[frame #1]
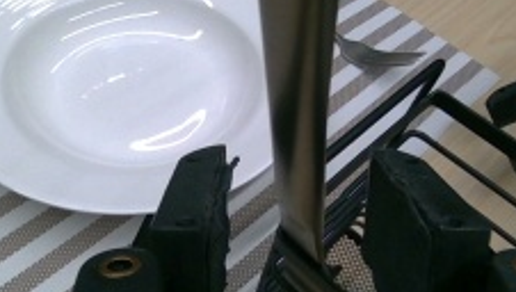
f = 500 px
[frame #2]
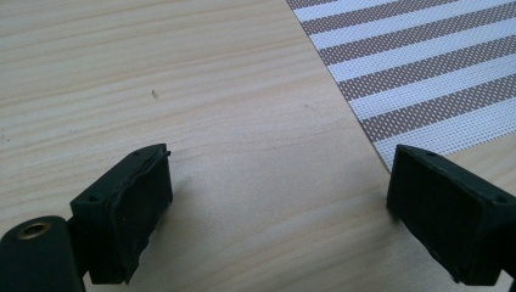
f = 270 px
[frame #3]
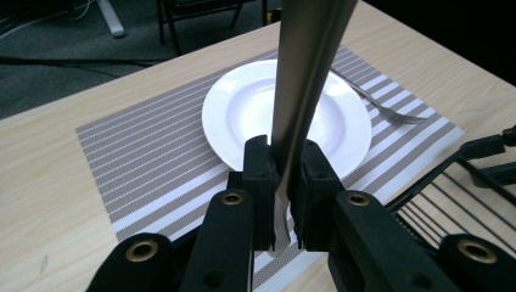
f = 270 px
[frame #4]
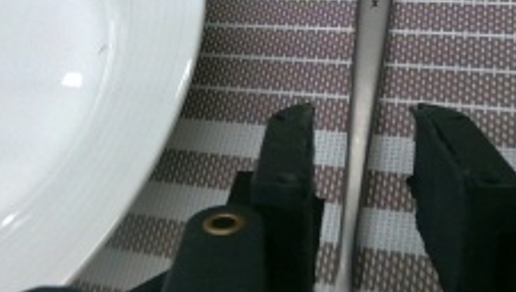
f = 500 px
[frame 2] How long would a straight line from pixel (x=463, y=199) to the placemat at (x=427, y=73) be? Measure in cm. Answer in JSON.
{"value_cm": 9.3}

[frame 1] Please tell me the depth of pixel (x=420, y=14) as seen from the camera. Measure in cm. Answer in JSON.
{"value_cm": 41.2}

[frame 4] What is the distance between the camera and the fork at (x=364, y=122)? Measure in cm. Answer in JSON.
{"value_cm": 14.9}

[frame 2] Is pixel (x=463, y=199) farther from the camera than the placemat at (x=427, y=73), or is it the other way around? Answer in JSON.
{"value": "placemat at (x=427, y=73)"}

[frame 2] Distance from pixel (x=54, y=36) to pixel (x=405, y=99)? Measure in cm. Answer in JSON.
{"value_cm": 18.5}

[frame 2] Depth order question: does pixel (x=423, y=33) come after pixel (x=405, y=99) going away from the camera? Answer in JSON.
{"value": true}

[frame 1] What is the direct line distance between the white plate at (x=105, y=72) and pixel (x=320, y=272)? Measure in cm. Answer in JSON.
{"value_cm": 24.0}

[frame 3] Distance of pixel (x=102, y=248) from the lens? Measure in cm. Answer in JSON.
{"value_cm": 26.0}

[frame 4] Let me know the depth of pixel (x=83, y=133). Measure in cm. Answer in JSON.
{"value_cm": 17.3}

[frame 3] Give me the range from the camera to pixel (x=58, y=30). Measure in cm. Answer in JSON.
{"value_cm": 152.3}

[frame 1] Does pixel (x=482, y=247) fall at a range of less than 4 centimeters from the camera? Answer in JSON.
{"value": false}

